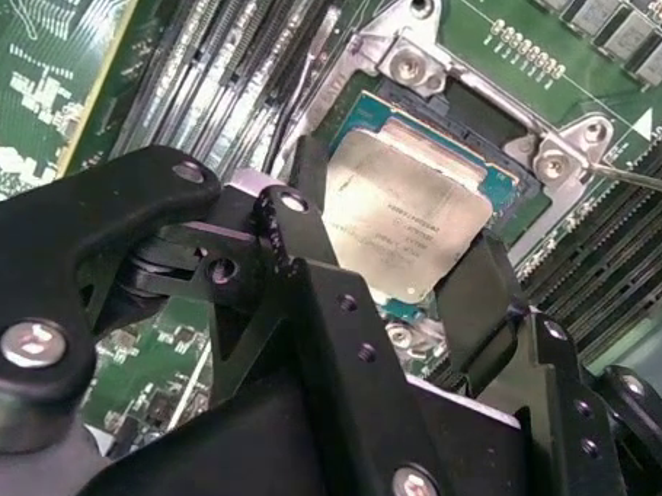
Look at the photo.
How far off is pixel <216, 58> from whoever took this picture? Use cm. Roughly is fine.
15cm
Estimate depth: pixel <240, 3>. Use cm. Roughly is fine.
14cm
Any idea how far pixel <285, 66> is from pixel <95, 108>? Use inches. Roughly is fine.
2in
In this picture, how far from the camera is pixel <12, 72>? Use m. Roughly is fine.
0.15m
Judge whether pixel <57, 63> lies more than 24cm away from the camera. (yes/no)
no
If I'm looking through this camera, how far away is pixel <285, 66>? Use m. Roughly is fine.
0.15m
